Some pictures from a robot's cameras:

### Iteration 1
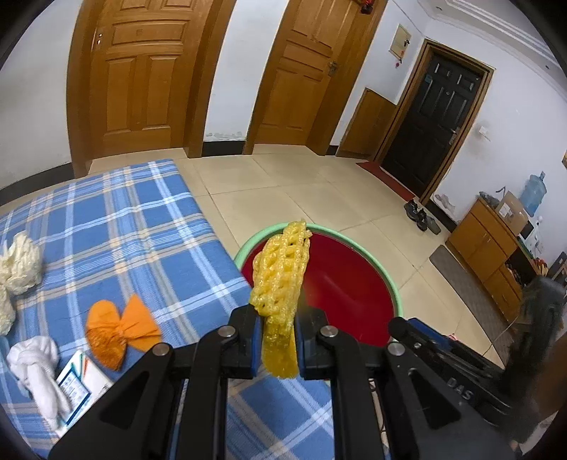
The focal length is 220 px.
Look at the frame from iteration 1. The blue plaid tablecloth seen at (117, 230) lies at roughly 20.6 centimetres from the camera.

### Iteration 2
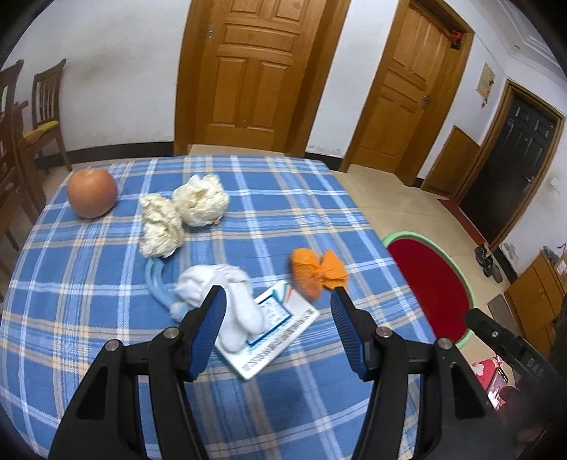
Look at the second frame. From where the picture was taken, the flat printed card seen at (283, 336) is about 16.3 centimetres away.
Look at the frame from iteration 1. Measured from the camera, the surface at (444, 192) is 194.4 centimetres away.

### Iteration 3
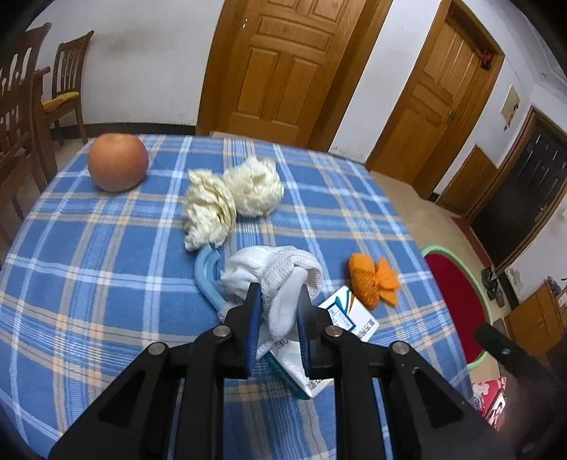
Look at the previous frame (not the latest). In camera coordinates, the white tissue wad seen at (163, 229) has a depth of 18.5 centimetres.

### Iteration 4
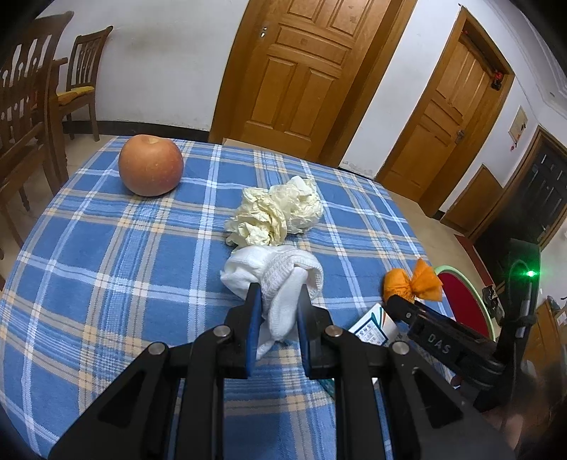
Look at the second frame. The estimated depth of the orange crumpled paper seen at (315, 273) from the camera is 21.6 centimetres.
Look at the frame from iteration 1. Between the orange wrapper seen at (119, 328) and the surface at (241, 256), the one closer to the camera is the orange wrapper seen at (119, 328).

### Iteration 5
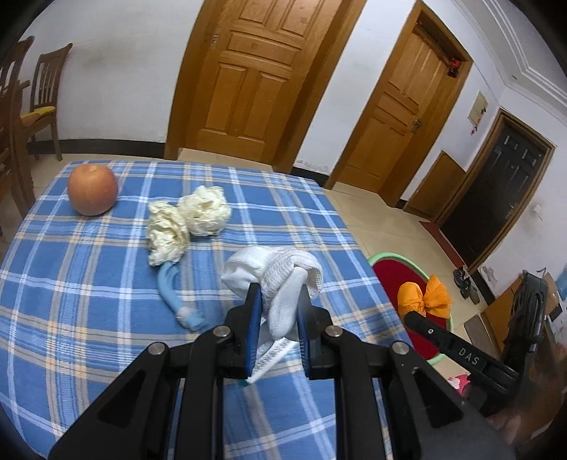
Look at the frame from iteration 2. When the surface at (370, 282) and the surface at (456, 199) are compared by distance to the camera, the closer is the surface at (370, 282).
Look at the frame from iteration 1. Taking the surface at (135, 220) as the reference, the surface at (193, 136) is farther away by 110.7 centimetres.
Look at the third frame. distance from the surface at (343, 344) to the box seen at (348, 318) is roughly 9.7 centimetres
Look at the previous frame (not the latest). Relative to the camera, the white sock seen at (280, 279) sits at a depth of 11.5 centimetres.
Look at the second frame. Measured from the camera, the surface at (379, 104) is 154.3 centimetres away.
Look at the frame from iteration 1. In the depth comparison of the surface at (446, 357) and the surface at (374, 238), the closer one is the surface at (446, 357).
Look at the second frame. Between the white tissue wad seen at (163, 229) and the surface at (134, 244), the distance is 6.2 centimetres.
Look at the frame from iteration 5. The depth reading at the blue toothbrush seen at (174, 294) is 18.1 centimetres.
